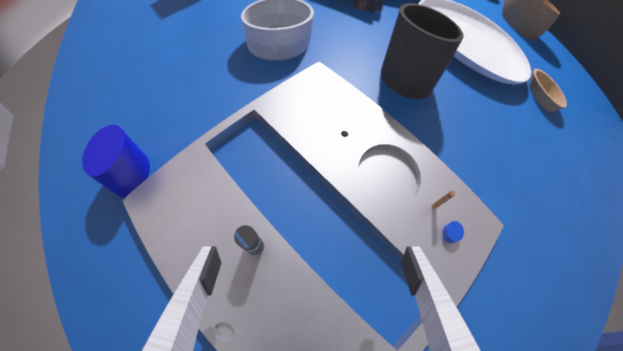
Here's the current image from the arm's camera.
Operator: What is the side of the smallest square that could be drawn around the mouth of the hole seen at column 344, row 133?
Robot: 0.7 centimetres
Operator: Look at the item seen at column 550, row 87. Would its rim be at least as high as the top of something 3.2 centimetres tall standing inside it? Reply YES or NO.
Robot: NO
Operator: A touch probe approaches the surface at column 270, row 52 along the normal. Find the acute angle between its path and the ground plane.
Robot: 5 deg
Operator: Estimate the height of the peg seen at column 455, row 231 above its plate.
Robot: 0.6 centimetres
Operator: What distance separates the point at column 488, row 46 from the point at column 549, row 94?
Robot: 12.8 centimetres
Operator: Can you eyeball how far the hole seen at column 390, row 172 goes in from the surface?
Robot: 0.7 centimetres
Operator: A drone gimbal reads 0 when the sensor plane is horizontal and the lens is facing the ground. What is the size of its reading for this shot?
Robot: 25 deg
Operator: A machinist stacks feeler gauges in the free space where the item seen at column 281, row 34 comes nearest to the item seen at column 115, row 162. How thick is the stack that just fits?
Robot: 14.1 centimetres
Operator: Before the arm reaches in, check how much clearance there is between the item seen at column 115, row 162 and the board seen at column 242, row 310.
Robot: 0.4 centimetres
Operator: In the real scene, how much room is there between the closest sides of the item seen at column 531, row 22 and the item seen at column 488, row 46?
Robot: 13.9 centimetres
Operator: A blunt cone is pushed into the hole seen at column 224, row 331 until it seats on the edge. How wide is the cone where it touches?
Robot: 1.2 centimetres
